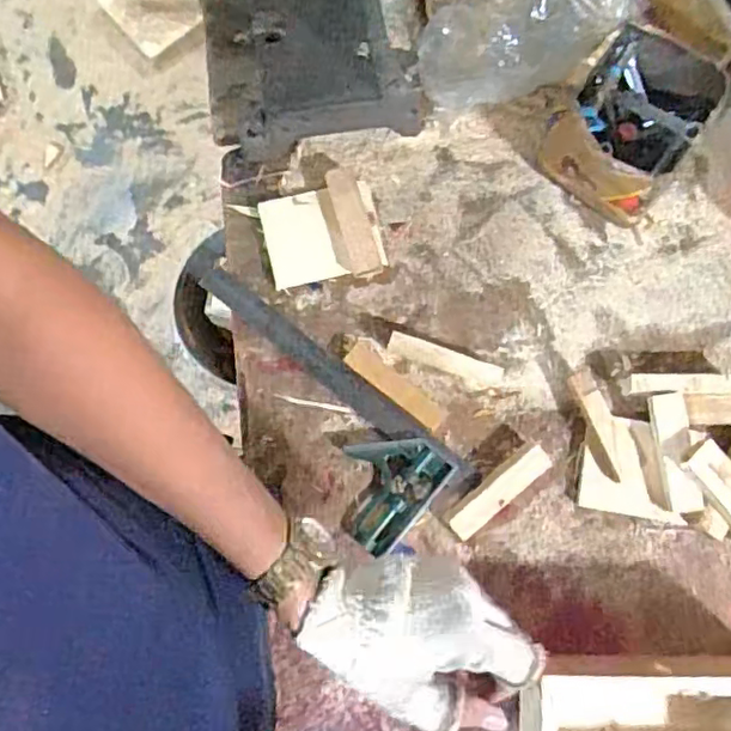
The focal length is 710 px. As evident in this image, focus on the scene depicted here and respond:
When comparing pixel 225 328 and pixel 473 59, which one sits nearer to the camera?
pixel 473 59

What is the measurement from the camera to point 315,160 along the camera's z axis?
0.637 m

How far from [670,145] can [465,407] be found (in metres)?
0.268

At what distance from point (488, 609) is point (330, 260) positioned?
0.328 meters

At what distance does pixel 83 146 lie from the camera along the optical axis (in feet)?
4.813

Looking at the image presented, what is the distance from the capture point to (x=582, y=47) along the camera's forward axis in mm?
580

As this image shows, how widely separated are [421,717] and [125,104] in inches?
54.93

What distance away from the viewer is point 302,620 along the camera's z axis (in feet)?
1.303

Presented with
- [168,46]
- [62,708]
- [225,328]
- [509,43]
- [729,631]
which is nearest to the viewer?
[62,708]

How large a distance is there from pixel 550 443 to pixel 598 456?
3.9cm

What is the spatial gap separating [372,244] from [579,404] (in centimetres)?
21.8

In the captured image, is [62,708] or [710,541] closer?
[62,708]

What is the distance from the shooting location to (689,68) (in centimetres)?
55.9

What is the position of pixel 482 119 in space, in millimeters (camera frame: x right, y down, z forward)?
(102, -213, 618)

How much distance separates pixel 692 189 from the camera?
606 millimetres

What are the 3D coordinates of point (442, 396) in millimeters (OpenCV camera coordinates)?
(64, 26, 587)

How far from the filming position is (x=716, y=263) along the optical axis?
591 millimetres

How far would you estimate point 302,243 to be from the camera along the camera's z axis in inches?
24.37

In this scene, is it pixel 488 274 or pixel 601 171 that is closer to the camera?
pixel 601 171

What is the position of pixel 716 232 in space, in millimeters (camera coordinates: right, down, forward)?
(302, -114, 597)

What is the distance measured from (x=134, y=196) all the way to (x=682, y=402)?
1.195 m

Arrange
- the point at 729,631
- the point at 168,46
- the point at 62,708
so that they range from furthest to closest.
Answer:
the point at 168,46 > the point at 729,631 > the point at 62,708

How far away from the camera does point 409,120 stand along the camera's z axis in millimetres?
612
